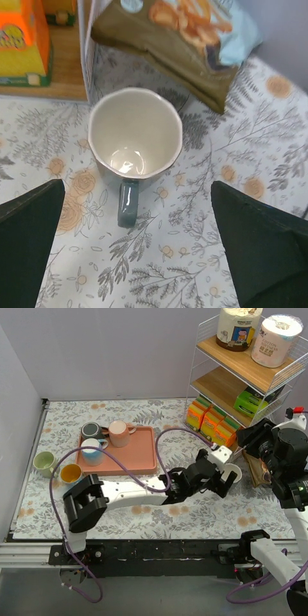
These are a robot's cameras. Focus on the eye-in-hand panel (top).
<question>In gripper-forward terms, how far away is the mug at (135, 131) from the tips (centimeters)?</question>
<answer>Around 10.8 cm.</answer>
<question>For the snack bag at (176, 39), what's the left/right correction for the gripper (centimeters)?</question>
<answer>4.0 cm to the right.</answer>
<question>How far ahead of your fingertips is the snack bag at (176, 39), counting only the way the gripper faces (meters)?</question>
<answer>Around 0.190 m.</answer>
